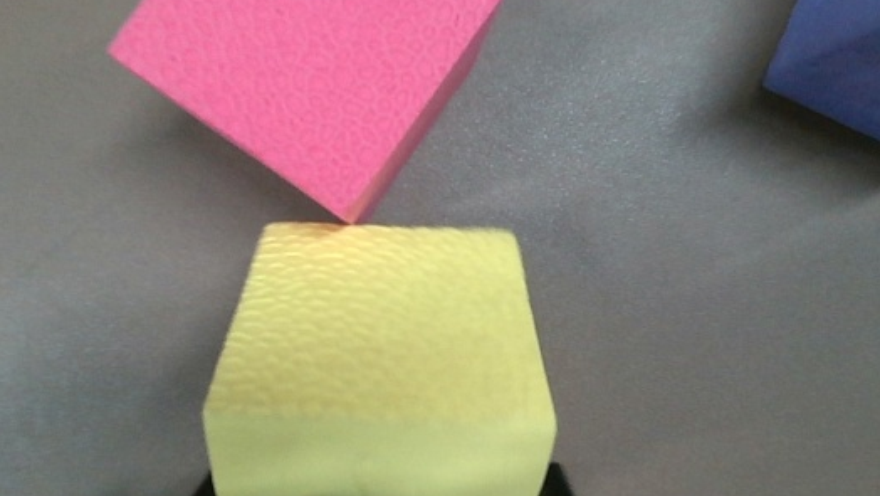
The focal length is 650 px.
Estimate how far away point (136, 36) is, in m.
0.134
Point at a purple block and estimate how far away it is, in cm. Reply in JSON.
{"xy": [869, 54], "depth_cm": 16.0}
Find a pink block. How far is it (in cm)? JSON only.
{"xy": [309, 21], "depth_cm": 13.4}
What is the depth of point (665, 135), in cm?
19.6
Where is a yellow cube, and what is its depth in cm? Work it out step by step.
Pixel: (380, 422)
Edge pixels: (204, 413), (553, 419)
Apparent size = sqrt((553 - 204)**2 + (419 - 413)**2) = 349 px
True size ~ 5.9 cm
Depth = focal length * true size / apparent size = 650 * 5.9 / 349 = 11.0 cm
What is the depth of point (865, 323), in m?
0.198
